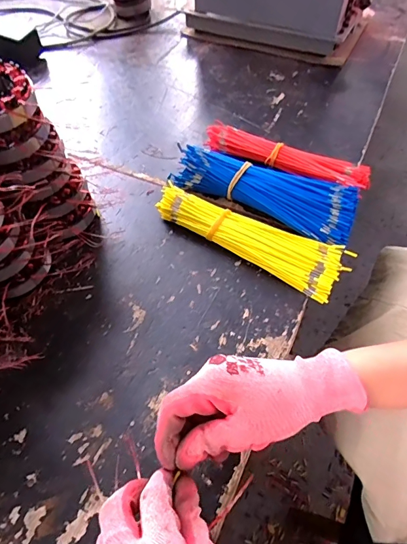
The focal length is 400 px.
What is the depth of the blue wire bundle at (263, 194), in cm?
53.4
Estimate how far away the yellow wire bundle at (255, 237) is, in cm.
49.4
